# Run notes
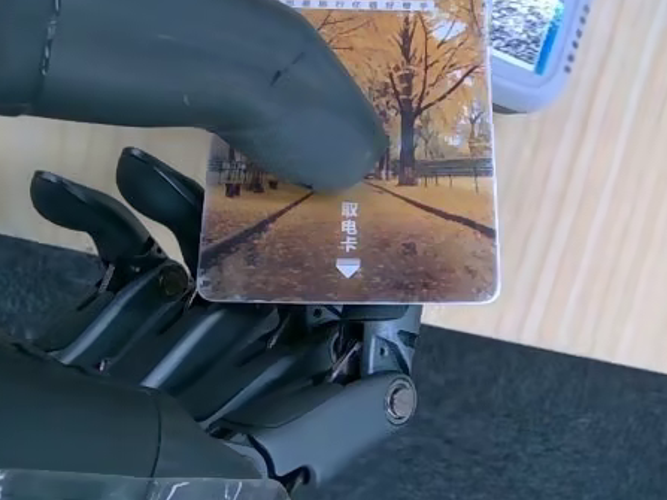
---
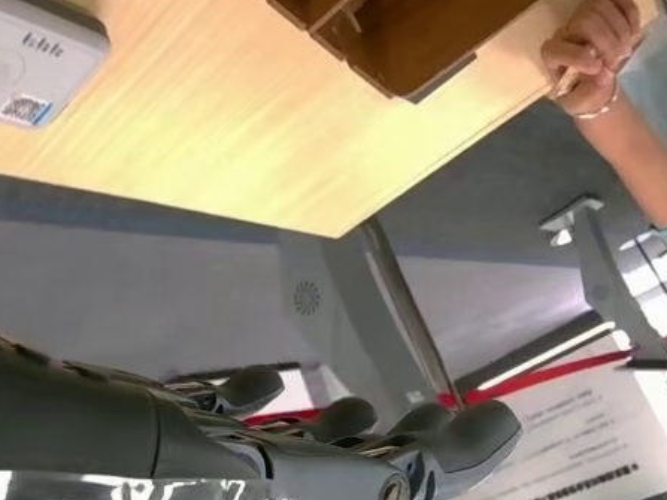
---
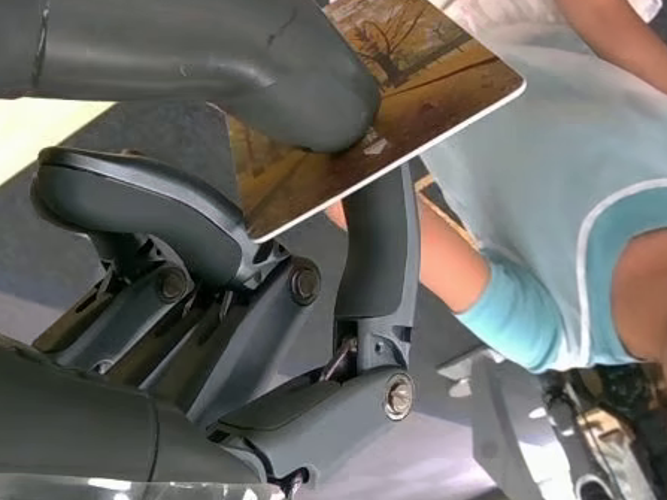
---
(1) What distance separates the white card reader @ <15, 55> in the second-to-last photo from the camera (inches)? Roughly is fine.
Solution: Maybe 14 inches.
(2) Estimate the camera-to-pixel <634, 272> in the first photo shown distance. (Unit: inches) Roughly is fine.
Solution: Somewhere near 9 inches.
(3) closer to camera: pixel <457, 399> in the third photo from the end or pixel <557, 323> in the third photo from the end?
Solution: Pixel <557, 323> in the third photo from the end is in front.
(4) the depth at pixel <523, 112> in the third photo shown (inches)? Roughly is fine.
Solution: Looks like 30 inches.
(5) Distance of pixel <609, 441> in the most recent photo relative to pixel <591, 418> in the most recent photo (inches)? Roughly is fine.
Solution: That's roughly 3 inches.
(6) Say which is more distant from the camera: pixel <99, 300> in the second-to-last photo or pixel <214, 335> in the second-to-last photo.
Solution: Pixel <214, 335> in the second-to-last photo sits farther back.
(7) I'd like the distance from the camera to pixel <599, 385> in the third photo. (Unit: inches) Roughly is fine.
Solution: Roughly 75 inches.
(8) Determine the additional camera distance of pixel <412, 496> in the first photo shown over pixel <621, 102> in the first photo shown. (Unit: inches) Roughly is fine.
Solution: 29 inches.
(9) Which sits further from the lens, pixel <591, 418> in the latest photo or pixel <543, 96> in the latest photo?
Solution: Pixel <591, 418> in the latest photo.
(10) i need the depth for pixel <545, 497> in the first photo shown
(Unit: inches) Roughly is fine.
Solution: Close to 39 inches.
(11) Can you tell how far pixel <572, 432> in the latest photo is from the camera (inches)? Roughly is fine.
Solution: Approximately 74 inches.
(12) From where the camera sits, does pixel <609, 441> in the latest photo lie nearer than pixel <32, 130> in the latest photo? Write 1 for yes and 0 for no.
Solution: 0
